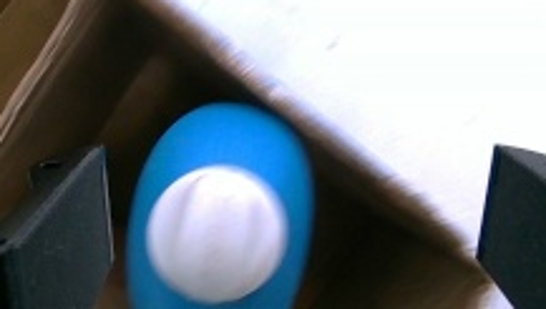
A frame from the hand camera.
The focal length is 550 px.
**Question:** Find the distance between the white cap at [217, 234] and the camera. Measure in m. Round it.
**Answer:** 0.13m.

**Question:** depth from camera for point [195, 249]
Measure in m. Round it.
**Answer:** 0.13m.

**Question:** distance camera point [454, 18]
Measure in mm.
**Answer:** 330mm.

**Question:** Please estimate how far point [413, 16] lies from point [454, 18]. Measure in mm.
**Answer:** 24mm.

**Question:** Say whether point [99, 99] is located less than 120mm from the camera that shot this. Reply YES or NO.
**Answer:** NO.

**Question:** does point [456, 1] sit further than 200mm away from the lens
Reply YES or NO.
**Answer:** YES.

